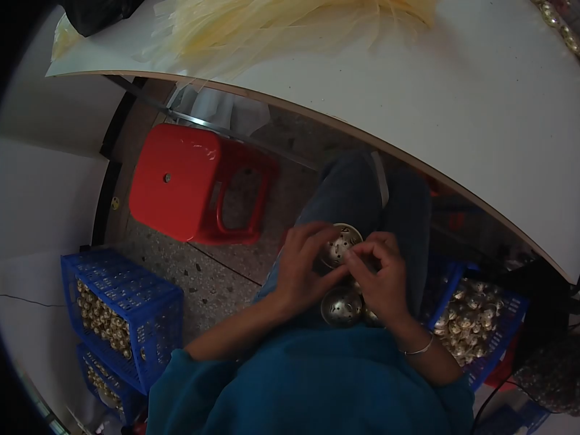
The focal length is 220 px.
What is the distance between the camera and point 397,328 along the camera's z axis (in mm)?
211

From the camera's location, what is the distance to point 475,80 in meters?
0.106

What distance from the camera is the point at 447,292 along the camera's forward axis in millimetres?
456

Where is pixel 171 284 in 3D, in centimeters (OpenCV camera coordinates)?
(-61.3, 33.0, 97.9)

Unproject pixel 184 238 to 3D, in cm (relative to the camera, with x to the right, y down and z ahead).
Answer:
(-27.2, 5.2, 52.2)

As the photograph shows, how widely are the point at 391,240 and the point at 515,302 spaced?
80.3 centimetres

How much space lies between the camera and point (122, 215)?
1.047 meters

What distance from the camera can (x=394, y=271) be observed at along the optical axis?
0.219 meters

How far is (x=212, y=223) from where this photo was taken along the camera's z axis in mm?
542

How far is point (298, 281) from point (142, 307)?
0.879 metres

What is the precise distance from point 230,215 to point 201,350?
0.741 metres

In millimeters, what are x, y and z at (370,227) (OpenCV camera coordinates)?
(121, 15, 323)

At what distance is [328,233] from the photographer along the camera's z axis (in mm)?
259

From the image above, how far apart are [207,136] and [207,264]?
647 mm

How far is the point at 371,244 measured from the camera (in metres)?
0.244

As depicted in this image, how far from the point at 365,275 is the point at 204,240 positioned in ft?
1.459

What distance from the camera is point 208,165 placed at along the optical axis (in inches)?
18.91
